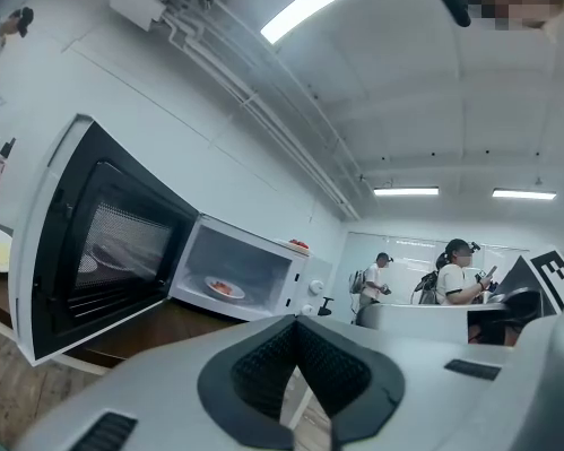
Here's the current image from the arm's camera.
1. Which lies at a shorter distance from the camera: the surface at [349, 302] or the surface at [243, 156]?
the surface at [243, 156]
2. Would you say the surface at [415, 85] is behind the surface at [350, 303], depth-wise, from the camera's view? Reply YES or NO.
NO
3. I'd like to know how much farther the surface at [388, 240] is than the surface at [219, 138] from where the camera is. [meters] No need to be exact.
1.2m
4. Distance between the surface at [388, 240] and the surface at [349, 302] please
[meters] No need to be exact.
1.6m
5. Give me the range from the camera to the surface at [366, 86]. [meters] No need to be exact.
1.9m
